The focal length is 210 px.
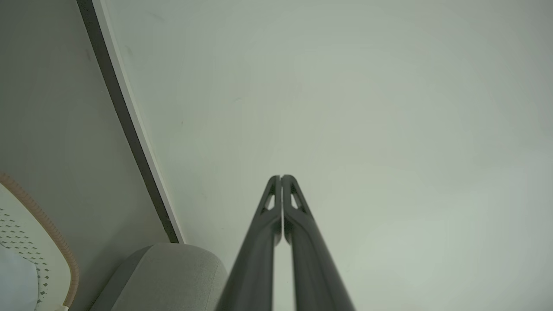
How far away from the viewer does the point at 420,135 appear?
2.112ft

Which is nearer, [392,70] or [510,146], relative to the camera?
[392,70]

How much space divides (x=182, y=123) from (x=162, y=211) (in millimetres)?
422

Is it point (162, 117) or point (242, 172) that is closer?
point (162, 117)

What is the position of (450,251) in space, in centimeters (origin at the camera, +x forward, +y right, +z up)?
(93.6, 80.9, -40.4)

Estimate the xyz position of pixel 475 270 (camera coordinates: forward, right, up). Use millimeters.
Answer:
(1018, 1027, -547)

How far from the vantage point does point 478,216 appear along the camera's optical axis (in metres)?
0.810

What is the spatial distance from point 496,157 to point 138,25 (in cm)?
114.5

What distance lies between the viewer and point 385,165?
709mm

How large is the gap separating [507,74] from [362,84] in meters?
0.399

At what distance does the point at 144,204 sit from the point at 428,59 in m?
1.029

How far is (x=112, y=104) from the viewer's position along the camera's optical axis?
0.620 metres

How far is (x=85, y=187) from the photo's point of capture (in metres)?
0.537

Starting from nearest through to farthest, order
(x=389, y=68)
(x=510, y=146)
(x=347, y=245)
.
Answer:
(x=389, y=68), (x=510, y=146), (x=347, y=245)

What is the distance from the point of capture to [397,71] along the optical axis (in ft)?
1.811

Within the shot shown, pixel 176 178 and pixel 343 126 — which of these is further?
pixel 176 178

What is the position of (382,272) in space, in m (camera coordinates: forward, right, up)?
(1.038, 0.534, -0.547)

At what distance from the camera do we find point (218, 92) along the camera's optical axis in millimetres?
597

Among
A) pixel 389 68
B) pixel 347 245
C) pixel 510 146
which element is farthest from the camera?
pixel 347 245

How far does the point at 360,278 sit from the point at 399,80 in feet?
3.203

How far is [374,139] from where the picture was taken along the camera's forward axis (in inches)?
25.98

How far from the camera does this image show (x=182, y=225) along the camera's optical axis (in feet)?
2.963

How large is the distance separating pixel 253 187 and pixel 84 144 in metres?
0.507
